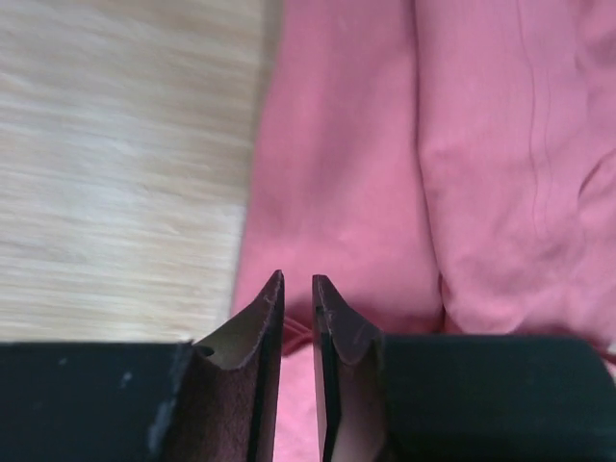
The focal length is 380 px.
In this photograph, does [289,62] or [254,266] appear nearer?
[289,62]

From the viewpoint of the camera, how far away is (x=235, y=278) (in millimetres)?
191

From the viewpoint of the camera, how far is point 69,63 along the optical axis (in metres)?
0.137

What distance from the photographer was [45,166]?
0.154 meters

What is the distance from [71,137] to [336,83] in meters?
0.107

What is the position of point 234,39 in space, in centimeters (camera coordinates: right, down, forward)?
(-2.8, -7.2, 13.9)

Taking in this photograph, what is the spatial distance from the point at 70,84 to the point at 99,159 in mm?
29

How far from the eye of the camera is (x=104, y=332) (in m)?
0.199

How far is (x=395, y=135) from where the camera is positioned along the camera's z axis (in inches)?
6.08

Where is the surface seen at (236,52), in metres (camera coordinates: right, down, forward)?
(-0.027, -0.068, 0.141)

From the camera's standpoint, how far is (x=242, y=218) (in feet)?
0.575

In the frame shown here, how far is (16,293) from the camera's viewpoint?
181 mm

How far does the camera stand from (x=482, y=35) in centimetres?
13.6

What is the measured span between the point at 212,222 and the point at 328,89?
7.8 cm

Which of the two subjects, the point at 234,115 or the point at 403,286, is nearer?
the point at 234,115

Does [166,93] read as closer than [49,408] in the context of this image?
No

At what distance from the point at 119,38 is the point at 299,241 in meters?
0.104

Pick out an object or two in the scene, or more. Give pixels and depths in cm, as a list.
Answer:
- shirt [385, 173]: 16.0 cm
